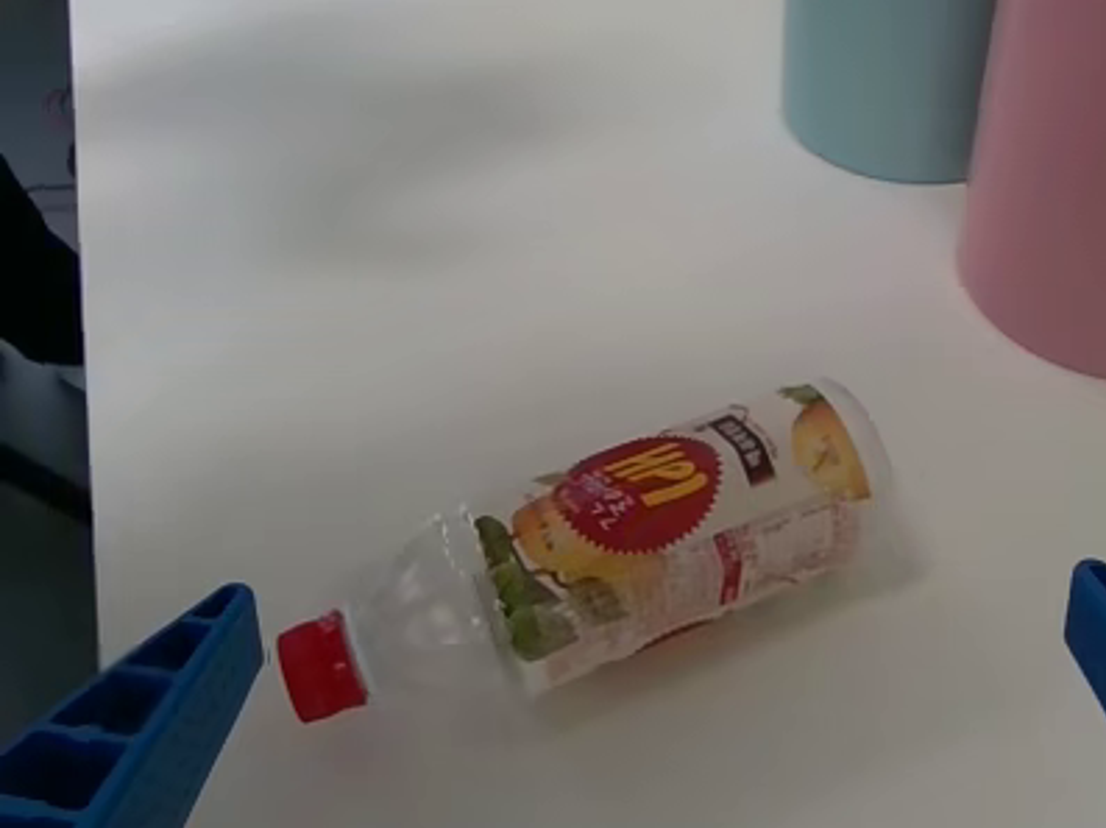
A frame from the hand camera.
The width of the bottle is 7 centimetres.
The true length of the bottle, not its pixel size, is 21 centimetres.
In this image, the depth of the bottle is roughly 35 centimetres.
